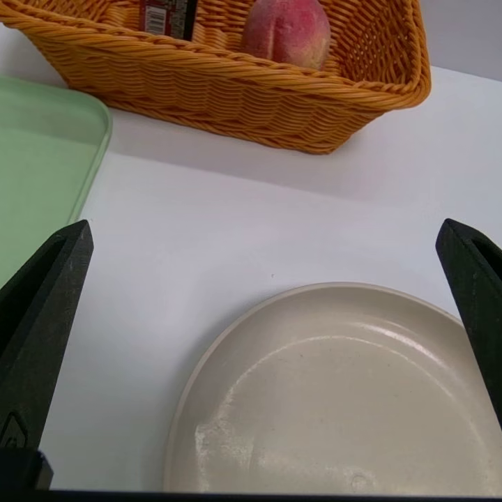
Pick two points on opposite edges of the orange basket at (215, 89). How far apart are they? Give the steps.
Actual span ≈ 26.4 cm
Opposite edges: (62, 76), (429, 76)
Span in the image = 429 − 62 = 367 px
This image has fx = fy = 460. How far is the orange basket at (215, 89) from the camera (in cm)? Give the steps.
Distance from the camera = focal length × actual span / span in the image = 460 × 26.4 / 367 = 33.1 cm
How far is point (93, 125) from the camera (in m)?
0.352
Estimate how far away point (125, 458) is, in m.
0.229
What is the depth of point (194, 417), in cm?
22.9
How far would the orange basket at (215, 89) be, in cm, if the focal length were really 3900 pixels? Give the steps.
Distance from the camera = focal length × actual span / span in the image = 3900 × 26.4 / 367 = 280.5 cm
